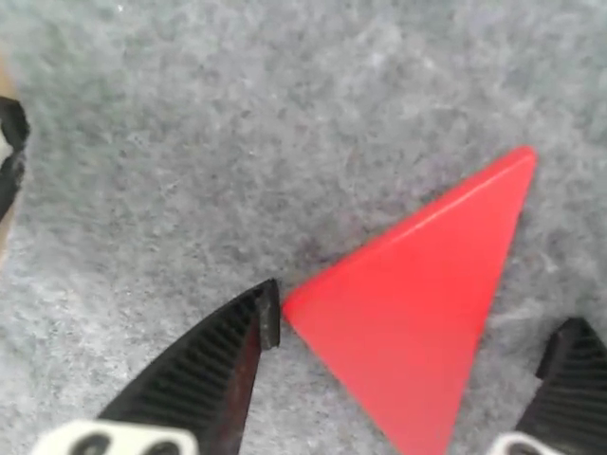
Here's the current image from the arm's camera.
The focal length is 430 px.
(1) At what distance from the camera does the red triangle at [422, 314] appear, in centimeters? A rough figure will do. Leave out the unit.
Solution: 11
(2) Depth of point [325, 379] from the viewer, in centimeters? A rough figure will do. Leave out the unit.
Solution: 12
(3) Nearer to camera: point [364, 129], or point [512, 439]?
Solution: point [512, 439]
(4) depth of point [450, 157]
[centimeters] A rough figure will do. Leave out the unit.
Solution: 10
(5) Distance of point [261, 36] from the lens, in centimeters? A rough figure will do. Leave out the unit.
Solution: 9
(6) Estimate the distance that separates the red triangle at [422, 314] and point [512, 439]. [centimeters] A rough figure will do. Leave out the unit.
Solution: 4
(7) Report the depth value at point [492, 50]. [centimeters] A rough figure will do. Leave out the unit.
Solution: 9
